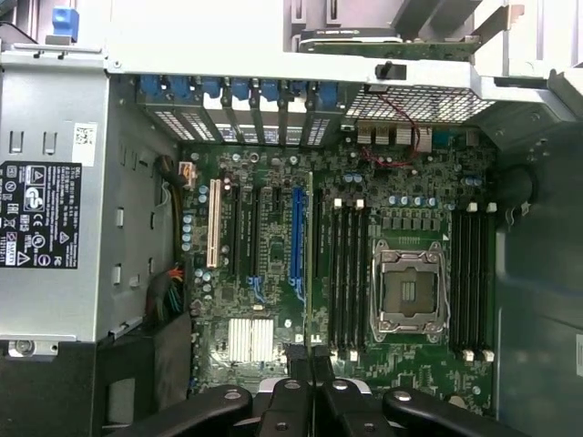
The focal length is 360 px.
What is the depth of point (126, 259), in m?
0.255
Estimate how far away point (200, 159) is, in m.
0.364
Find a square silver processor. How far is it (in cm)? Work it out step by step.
Position in the image: (410, 300)
Edges: (409, 250), (409, 332)
Span in the image = 332 − 250 = 82 px
Real span ≈ 8.2 cm
Depth = focal length × real span ÷ span in the image = 360 × 8.2 ÷ 82 = 36.0 cm
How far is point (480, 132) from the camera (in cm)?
35.0
